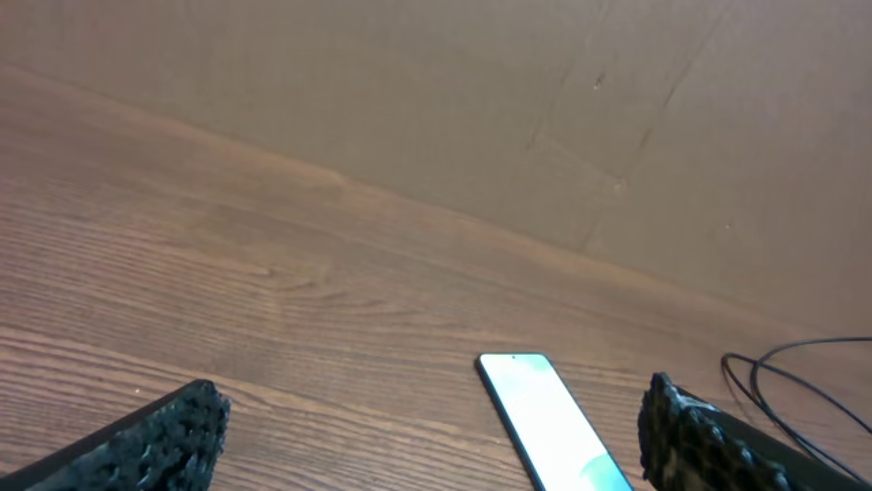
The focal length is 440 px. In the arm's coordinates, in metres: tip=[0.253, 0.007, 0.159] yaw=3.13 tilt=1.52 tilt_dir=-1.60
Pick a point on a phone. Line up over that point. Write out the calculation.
Phone: at (567, 458)
Going straight down, the gripper lands: below the picture
Error right in the picture: about 0.165 m
Error up in the picture: about 0.134 m
Picture right, in the arm's axes = (cos(yaw), sin(yaw)) = (cos(3.13), sin(3.13)) = (-1.000, 0.012)
Picture up, in the arm's axes = (-sin(yaw), cos(yaw)) = (-0.012, -1.000)
Move = error right * picture right + error up * picture up = 0.165 * (-1.000, 0.012) + 0.134 * (-0.012, -1.000) = (-0.167, -0.132) m
Goal = tip + move = (0.253, 0.007) + (-0.167, -0.132) = (0.086, -0.125) m
Distance to move = sqrt((-0.167)^2 + (-0.132)^2) = 0.213 m
Lined up already (within 0.02 m)? 0.213 >= 0.02, so no
